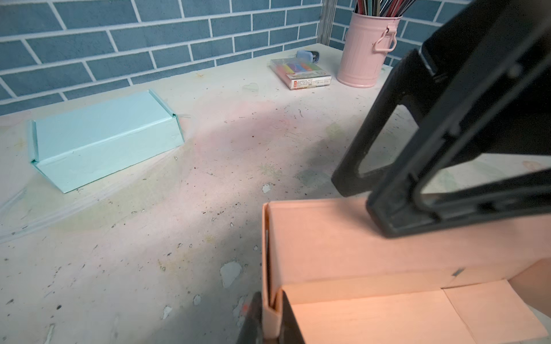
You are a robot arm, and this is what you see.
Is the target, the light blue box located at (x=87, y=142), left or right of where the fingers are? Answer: left
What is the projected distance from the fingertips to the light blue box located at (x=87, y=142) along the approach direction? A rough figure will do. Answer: about 16 cm
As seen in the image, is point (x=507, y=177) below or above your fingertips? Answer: above
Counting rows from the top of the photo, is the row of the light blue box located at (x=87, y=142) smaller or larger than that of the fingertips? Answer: smaller
